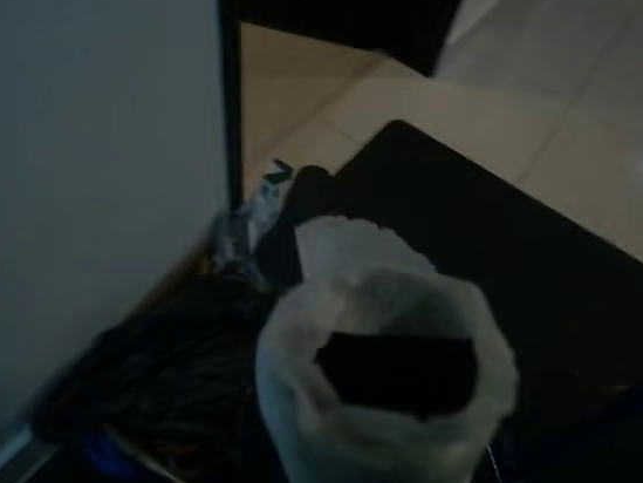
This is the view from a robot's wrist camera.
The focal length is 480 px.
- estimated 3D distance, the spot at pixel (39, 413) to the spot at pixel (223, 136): 14.7 inches
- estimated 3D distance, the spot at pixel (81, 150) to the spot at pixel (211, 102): 6.7 inches
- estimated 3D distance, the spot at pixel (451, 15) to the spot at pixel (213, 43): 31.0 inches
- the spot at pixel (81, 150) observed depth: 16.3 inches
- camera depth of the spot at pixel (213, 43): 19.5 inches
